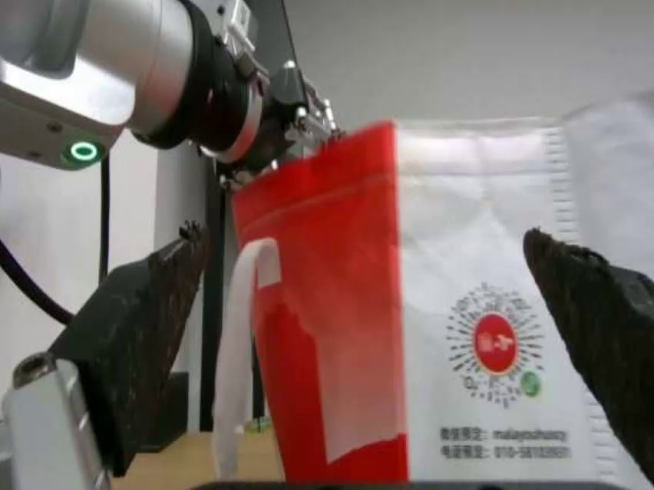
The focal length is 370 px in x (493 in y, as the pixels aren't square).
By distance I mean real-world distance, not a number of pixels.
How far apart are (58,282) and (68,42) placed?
895 mm

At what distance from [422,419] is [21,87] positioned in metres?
0.197

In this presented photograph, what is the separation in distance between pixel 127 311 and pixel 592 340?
0.109 m

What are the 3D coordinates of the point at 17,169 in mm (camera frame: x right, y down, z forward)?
(-754, -139, 911)

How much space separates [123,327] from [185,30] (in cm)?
16.5

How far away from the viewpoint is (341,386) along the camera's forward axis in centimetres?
19.6

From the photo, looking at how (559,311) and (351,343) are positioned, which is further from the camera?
(351,343)

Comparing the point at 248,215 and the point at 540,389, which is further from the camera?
the point at 248,215

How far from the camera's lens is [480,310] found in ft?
0.604

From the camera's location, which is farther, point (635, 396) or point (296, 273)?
point (296, 273)

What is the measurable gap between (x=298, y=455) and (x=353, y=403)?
4.5cm

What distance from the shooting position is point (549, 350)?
18.1 centimetres

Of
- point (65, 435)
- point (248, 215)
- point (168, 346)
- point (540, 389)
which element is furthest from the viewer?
point (248, 215)

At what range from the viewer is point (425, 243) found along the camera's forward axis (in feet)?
0.630

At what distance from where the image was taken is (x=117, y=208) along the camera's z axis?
2.885 feet

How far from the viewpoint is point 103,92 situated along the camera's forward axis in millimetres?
169

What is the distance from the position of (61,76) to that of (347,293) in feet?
0.491

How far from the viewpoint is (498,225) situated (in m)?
0.197

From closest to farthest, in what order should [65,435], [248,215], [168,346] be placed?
[65,435], [168,346], [248,215]

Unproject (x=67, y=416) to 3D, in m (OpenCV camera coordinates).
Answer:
(-0.044, 0.022, 0.064)

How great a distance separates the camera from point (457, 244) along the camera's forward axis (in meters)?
0.193

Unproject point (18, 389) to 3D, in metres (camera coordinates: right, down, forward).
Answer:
(-0.054, 0.019, 0.066)

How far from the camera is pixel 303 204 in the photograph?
227mm
